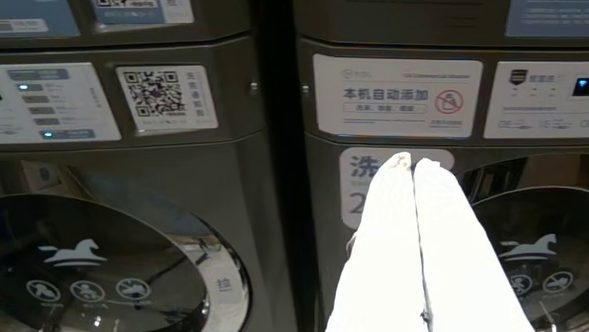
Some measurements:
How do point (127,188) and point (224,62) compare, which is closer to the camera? point (224,62)
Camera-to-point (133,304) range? 88.8 centimetres
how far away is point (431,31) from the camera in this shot 52.2 centimetres
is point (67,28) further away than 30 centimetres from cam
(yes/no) yes
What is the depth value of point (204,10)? 55.0 centimetres
